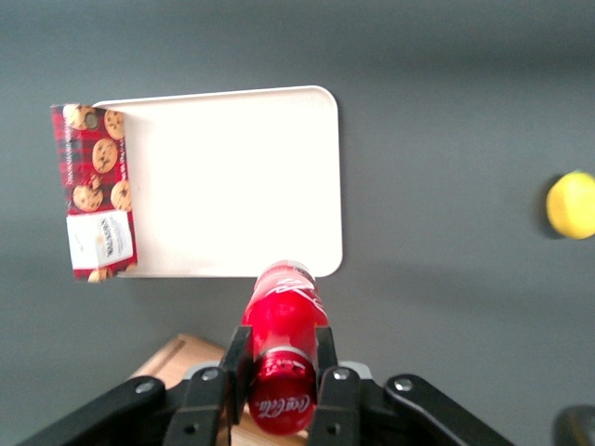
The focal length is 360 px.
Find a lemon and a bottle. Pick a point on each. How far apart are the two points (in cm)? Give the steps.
Lemon: at (571, 197), depth ≈ 43.1 cm
Bottle: at (284, 313), depth ≈ 16.1 cm
Offset across the image ≈ 34.4 cm
Depth offset = 43.1 - 16.1 = 27.0 cm
Total distance = sqrt(offset across the image^2 + depth offset^2) = sqrt(34.4^2 + 27.0^2) = 43.7 cm
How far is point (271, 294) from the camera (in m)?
0.18
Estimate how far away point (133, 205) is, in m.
0.53
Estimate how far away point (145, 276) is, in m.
0.55
